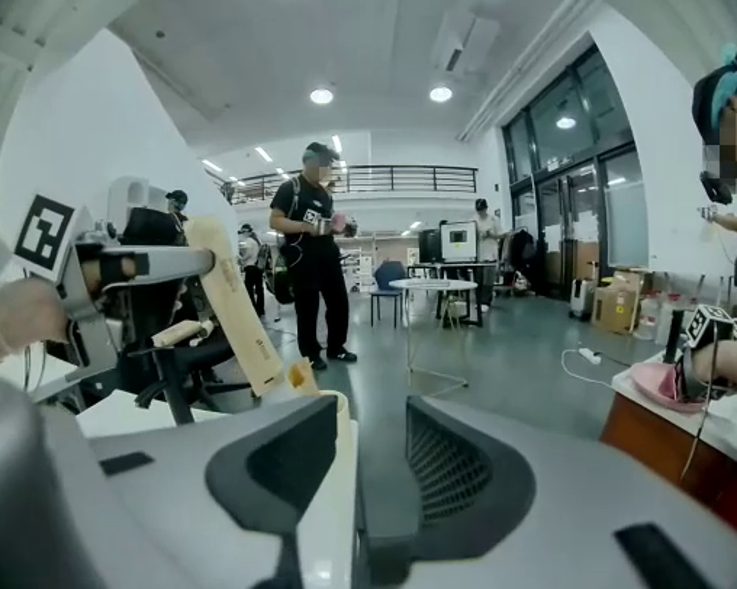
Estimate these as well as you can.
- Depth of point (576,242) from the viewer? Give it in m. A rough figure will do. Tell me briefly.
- Roughly 2.9 metres.
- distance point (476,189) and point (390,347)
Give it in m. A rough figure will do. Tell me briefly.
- Around 5.7 metres, point to point.
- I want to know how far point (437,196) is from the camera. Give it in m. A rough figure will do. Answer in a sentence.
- I'd say 5.5 metres.
